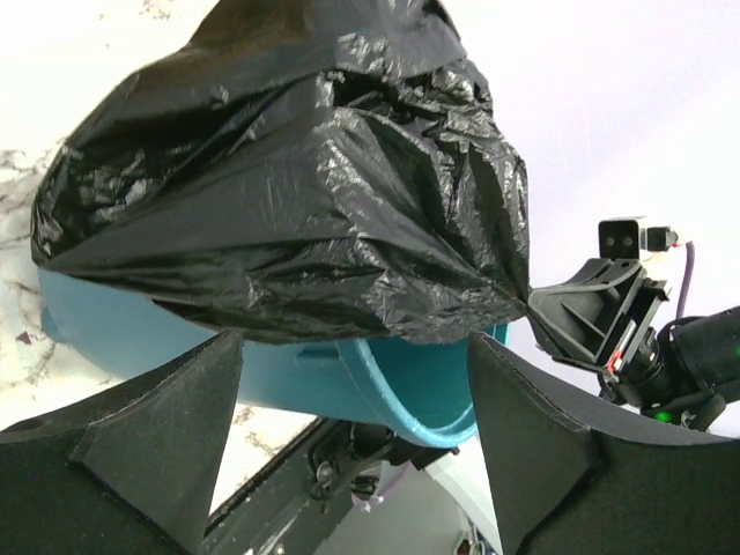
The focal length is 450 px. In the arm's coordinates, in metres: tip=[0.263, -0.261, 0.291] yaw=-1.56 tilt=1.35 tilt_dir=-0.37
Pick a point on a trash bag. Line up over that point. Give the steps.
Trash bag: at (306, 176)
Where the gripper would land: (330, 342)
Offset right in the picture: about -0.025 m
Offset up in the picture: about 0.048 m
Picture right, in the arm's axes = (cos(yaw), sin(yaw)) = (cos(-1.56), sin(-1.56)) = (0.011, -1.000)
Picture up, in the arm's axes = (-sin(yaw), cos(yaw)) = (1.000, 0.011)
Move = offset right * picture right + offset up * picture up = -0.025 * (0.011, -1.000) + 0.048 * (1.000, 0.011) = (0.048, 0.026) m
Target = tip + move = (0.263, -0.261) + (0.048, 0.026) = (0.311, -0.235) m
Distance to move = sqrt(0.048^2 + 0.026^2) = 0.055 m
Lined up before moving (within 0.02 m)? 0.055 >= 0.02, so no
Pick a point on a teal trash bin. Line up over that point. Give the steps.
Teal trash bin: at (424, 382)
Where the gripper would land: (330, 342)
Offset right in the picture: about 0.156 m
Offset up in the picture: about -0.007 m
Picture right, in the arm's axes = (cos(yaw), sin(yaw)) = (cos(-1.56), sin(-1.56)) = (0.011, -1.000)
Picture up, in the arm's axes = (-sin(yaw), cos(yaw)) = (1.000, 0.011)
Move = offset right * picture right + offset up * picture up = 0.156 * (0.011, -1.000) + (-0.007) * (1.000, 0.011) = (-0.005, -0.156) m
Target = tip + move = (0.263, -0.261) + (-0.005, -0.156) = (0.258, -0.417) m
Distance to move = sqrt((-0.005)^2 + (-0.156)^2) = 0.156 m
Lined up before moving (within 0.02 m)? 0.156 >= 0.02, so no
